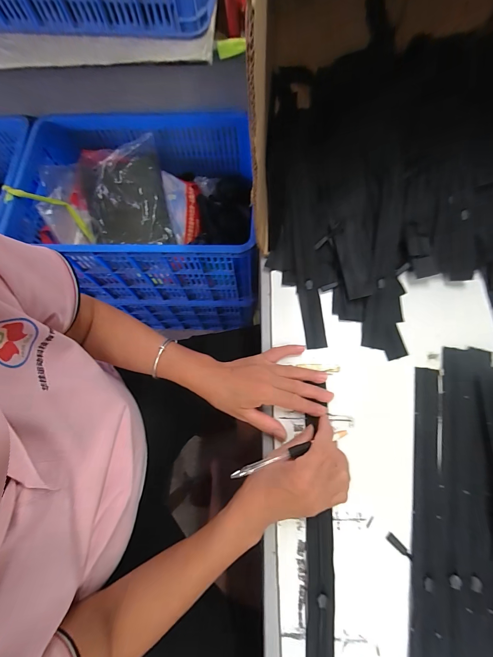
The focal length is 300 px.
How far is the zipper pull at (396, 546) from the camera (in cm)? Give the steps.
Edges: (386, 534), (411, 560)
True span ≈ 4.1 cm
Span in the image = √((411 - 386)² + (560 - 534)²) = 36 px
Depth = focal length · true span / span in the image = 300 · 4.1 / 36 = 34.2 cm
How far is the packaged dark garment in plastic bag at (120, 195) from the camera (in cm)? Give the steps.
Edges: (144, 134), (166, 244)
True span ≈ 30.7 cm
Span in the image = √((166 - 144)² + (244 - 134)²) = 112 px
Depth = focal length · true span / span in the image = 300 · 30.7 / 112 = 82.2 cm
